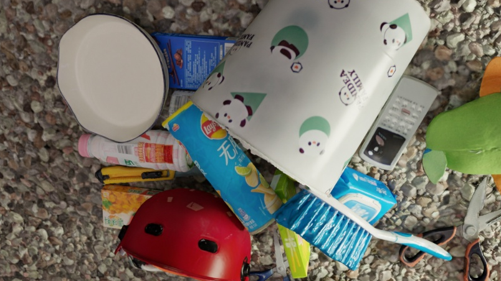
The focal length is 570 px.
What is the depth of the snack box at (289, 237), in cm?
92.1
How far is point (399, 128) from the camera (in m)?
0.854
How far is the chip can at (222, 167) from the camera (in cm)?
84.2
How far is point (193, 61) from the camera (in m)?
0.882
